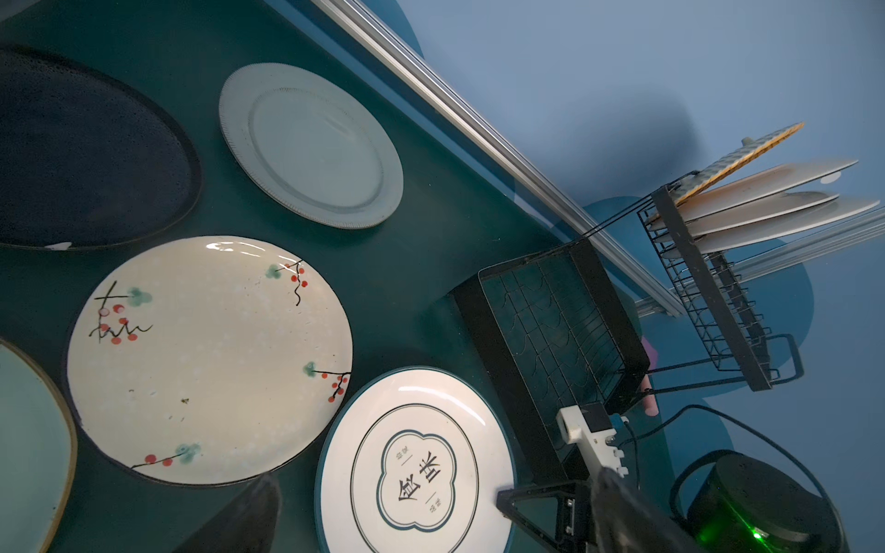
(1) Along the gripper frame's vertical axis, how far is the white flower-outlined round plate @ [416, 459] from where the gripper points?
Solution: Shift 7 in down.
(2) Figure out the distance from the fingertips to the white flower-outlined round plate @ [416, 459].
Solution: That's about 9 in.
